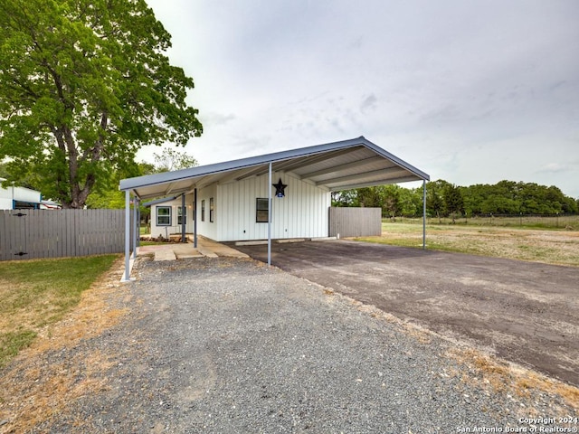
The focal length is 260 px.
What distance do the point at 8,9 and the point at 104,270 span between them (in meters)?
9.07

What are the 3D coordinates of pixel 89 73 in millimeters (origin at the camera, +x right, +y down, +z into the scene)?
(-7155, -5120, 9164)

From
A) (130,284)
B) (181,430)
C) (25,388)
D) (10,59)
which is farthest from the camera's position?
(10,59)

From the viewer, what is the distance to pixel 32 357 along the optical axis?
2502 mm

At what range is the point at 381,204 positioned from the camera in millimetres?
47469

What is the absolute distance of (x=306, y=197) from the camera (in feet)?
46.4

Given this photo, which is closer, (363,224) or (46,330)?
(46,330)

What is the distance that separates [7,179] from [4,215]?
12.7 feet

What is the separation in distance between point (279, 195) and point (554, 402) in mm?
11413

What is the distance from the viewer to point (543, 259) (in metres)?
8.33

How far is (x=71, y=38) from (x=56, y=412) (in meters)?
11.6

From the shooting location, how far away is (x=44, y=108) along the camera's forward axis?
8492 millimetres

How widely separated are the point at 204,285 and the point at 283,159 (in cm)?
422

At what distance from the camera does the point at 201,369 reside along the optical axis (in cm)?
230

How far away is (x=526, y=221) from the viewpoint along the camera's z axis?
2991 cm

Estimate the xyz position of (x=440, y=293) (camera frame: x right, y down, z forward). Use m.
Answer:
(2.76, 1.40, 4.70)

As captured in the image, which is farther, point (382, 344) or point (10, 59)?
point (10, 59)

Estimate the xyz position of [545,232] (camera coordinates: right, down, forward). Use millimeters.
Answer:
(19947, 1236, 20031)

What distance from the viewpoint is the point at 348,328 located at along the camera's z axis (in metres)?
3.14

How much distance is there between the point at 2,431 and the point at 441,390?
9.74 ft

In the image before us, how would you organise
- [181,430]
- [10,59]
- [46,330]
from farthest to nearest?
[10,59]
[46,330]
[181,430]

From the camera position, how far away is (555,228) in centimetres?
2445

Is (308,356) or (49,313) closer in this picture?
(308,356)
